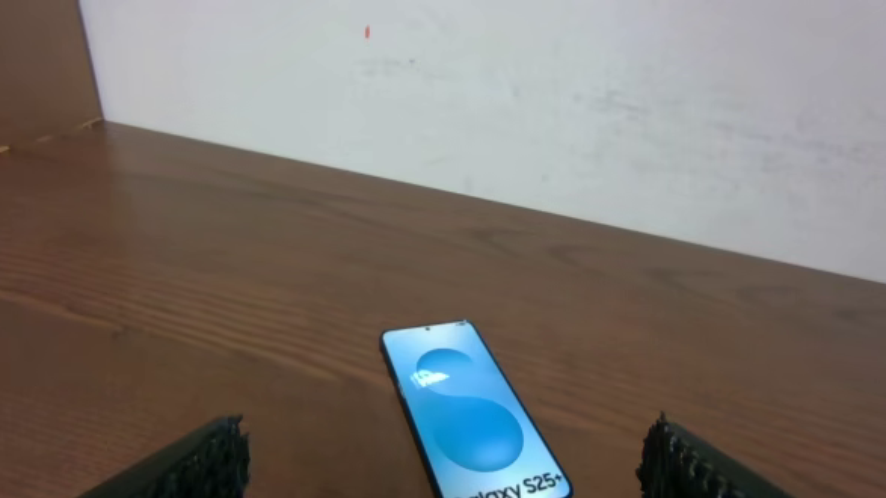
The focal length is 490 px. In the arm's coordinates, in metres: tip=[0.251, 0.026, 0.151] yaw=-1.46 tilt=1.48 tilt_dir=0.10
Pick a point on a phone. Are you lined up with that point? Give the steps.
Phone: pixel (473, 426)
Where the gripper would land if lowered vertically: below the picture
Offset right in the picture ≈ 0.041 m
Offset up in the picture ≈ 0.143 m
Picture right, in the arm's axes = (cos(yaw), sin(yaw)) = (cos(-1.46), sin(-1.46)) = (0.111, -0.994)
Picture up, in the arm's axes = (-sin(yaw), cos(yaw)) = (0.994, 0.111)
Move = offset right × picture right + offset up × picture up = 0.041 × (0.111, -0.994) + 0.143 × (0.994, 0.111) = (0.147, -0.025) m
Goal = tip + move = (0.251, 0.026) + (0.147, -0.025) = (0.398, 0.001) m
Length of the move = √(0.147² + (-0.025)²) = 0.149 m
Lined up (within 0.02 m)? 0.149 ≥ 0.02, so no
